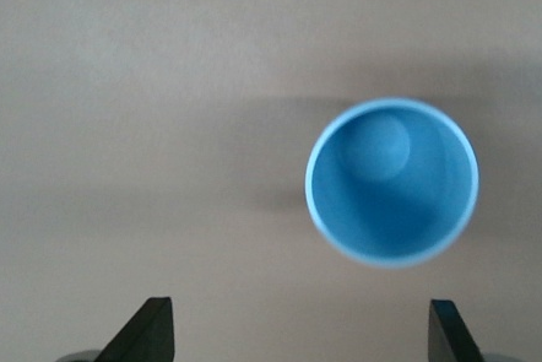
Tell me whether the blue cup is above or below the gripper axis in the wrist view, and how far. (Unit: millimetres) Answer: 38 mm up
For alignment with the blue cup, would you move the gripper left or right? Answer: right
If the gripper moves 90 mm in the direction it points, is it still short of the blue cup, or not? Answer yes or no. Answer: yes
